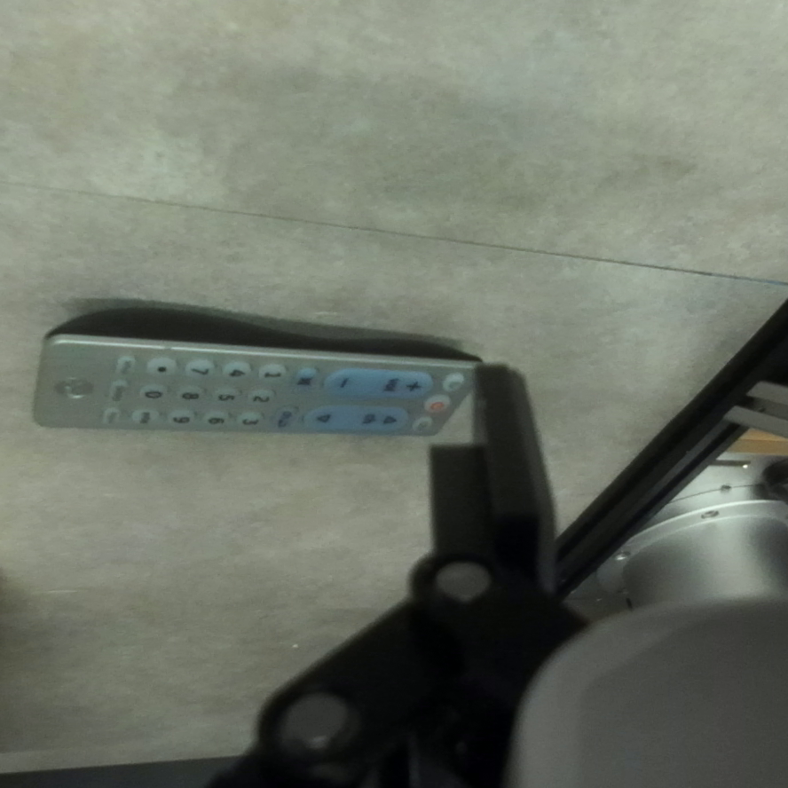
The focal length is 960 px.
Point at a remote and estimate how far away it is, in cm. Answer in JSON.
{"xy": [148, 368], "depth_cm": 30.3}
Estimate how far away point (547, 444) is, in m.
0.44
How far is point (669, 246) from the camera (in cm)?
33.6
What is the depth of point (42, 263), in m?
0.29
